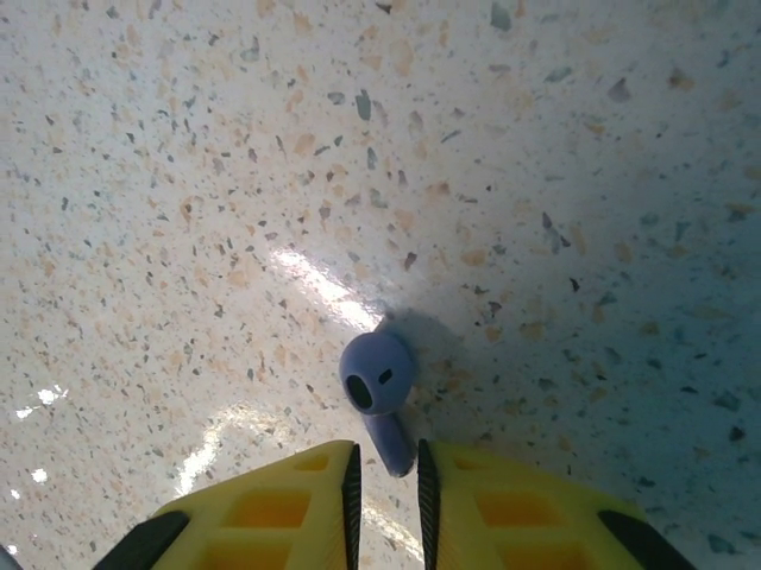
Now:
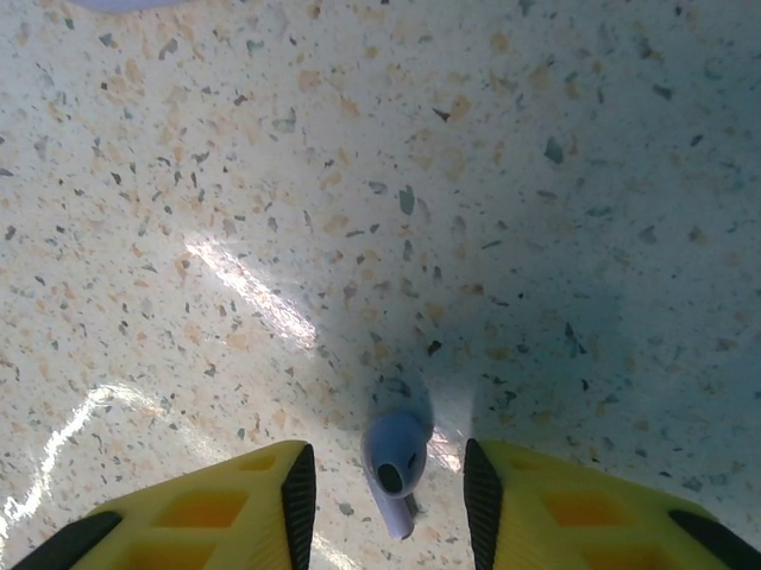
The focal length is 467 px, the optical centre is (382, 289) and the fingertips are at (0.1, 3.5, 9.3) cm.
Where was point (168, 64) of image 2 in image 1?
[156, 22]
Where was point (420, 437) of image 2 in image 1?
[402, 357]
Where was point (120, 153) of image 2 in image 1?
[131, 114]
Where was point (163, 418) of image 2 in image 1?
[187, 364]
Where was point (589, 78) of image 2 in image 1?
out of view
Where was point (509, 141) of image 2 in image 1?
[453, 19]
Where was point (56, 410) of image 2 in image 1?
[110, 364]
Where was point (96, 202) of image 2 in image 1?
[119, 163]
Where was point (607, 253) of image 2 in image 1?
[575, 122]
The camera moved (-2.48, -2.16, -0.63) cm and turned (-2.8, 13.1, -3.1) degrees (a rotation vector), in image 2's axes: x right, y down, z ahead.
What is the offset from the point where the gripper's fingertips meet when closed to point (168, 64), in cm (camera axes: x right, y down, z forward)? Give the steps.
Match in image 1: (156, 22)
Lens distortion: small
Corrected for the turn = (156, 22) rotated by (2.8, -13.1, 3.1) degrees = (13, -72)
Disparity in x = 13 - 168 = -155 px
Pixels from centre = 13 - 382 = -369 px
Depth = (focal length · move right - pixels from centre · move ahead) / disparity = (467 · (-2.48) - (-369) · (-0.63)) / (-155) = (-1158.16 - 232.47) / (-155) = -1390.63 / (-155) = 9.0 cm
Right of the camera = (x - centre x) · depth / focal length = (168 - 382) · 9.0 / 467 = -4.1 cm
Down from the camera = (y - centre y) · depth / focal length = (64 - 289) · 9.0 / 467 = -4.3 cm
From the fingertips = (right, down, depth) - fingertips = (-4.1, -4.3, 9.0) - (0.1, 3.5, 9.3) = (-4.2, -7.8, -0.3) cm
Between the fingers? no
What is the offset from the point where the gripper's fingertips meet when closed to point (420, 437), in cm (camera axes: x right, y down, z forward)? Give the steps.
Match in image 1: (402, 357)
Lens distortion: small
Corrected for the turn = (402, 357) rotated by (2.8, -13.1, 3.1) degrees = (291, 333)
Disparity in x = 291 - 420 = -129 px
Pixels from centre = 291 - 382 = -91 px
Depth = (focal length · move right - pixels from centre · move ahead) / disparity = (467 · (-2.48) - (-91) · (-0.63)) / (-129) = (-1158.16 - 57.33) / (-129) = -1215.49 / (-129) = 9.4 cm
Right of the camera = (x - centre x) · depth / focal length = (420 - 382) · 9.4 / 467 = 0.8 cm
Down from the camera = (y - centre y) · depth / focal length = (437 - 289) · 9.4 / 467 = 3.0 cm
From the fingertips = (right, down, depth) - fingertips = (0.8, 3.0, 9.4) - (0.1, 3.5, 9.3) = (0.7, -0.5, 0.1) cm
Between the fingers? yes
